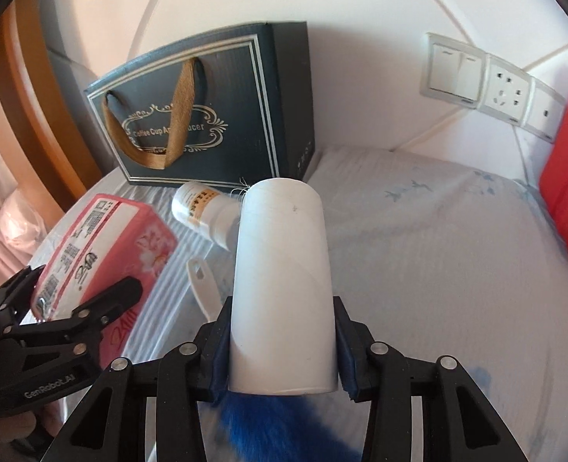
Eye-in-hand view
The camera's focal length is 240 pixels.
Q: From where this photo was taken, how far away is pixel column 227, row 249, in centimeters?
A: 20.9
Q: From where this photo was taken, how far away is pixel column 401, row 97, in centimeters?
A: 24.1
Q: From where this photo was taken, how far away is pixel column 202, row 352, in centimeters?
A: 7.0
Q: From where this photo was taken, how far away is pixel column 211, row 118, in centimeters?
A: 19.6
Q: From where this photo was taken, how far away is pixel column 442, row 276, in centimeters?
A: 17.4
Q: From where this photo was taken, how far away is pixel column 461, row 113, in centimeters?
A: 22.2
